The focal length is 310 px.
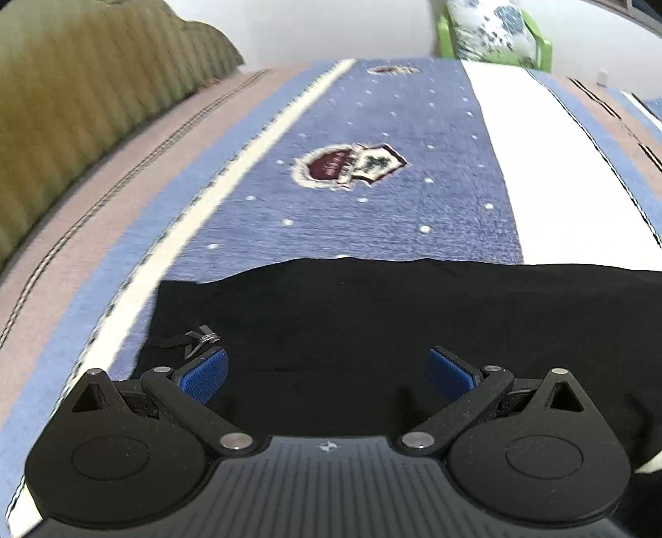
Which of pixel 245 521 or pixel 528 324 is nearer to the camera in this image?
pixel 245 521

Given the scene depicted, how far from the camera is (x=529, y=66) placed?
0.980 m

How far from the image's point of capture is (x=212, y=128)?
65.5cm

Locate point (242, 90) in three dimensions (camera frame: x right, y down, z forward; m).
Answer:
(-0.288, -0.615, 0.871)

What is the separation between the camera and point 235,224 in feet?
1.159

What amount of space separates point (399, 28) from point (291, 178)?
1513 millimetres

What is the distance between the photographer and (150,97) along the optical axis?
0.871m

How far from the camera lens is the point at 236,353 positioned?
0.751 feet

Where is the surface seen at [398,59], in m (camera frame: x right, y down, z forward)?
(0.239, -0.741, 0.857)

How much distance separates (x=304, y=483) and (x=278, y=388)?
166mm

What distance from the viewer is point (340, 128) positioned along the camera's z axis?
0.501m

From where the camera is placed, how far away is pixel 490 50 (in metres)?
1.013

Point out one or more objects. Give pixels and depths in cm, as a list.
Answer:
- bed [372, 207]: 33.4 cm
- pants [372, 315]: 23.7 cm

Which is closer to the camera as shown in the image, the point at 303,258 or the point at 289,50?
the point at 303,258

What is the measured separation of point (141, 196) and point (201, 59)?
1.033 metres

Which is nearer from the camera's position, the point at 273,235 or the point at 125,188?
the point at 273,235

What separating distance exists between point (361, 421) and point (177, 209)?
0.391 meters

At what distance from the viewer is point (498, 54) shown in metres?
1.009
